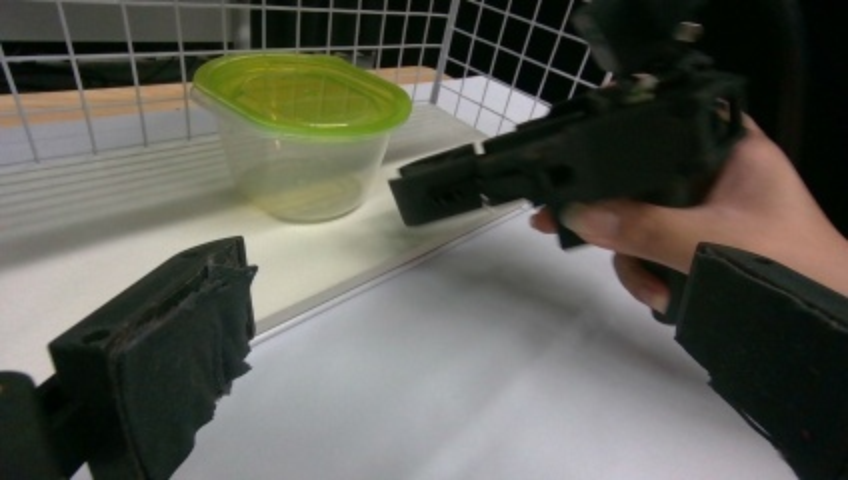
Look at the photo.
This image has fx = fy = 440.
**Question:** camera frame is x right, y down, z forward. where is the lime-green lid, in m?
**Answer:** (-0.072, -0.086, 0.253)

